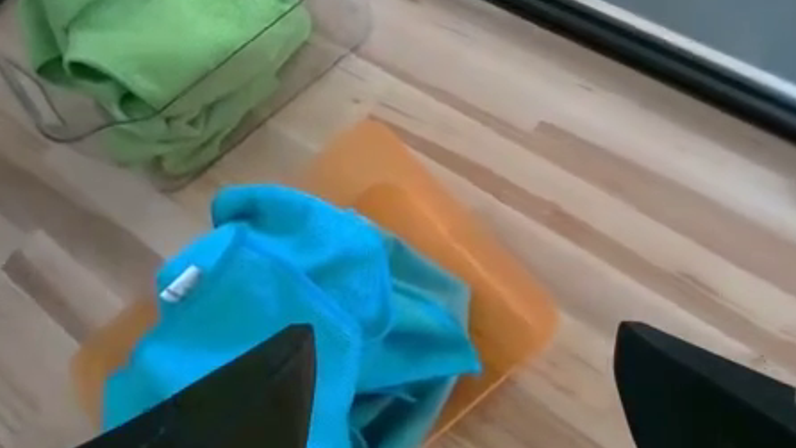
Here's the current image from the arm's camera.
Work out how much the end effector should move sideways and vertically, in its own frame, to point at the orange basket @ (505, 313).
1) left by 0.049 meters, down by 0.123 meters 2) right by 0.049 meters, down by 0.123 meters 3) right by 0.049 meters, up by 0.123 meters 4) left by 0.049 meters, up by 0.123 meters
2
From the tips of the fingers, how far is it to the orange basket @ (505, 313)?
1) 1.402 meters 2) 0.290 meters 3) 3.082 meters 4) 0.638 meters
2
